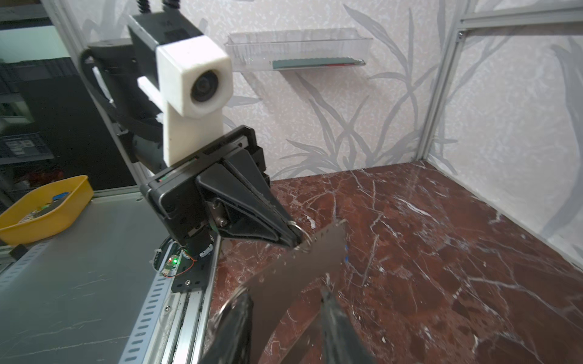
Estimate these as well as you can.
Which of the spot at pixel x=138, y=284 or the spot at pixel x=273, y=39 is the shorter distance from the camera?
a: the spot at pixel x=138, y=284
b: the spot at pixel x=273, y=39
a
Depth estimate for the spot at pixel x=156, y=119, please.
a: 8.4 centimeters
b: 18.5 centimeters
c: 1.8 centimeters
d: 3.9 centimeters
b
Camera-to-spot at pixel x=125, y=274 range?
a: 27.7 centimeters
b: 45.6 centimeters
b
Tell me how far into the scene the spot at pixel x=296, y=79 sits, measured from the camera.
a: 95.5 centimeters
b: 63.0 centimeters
b
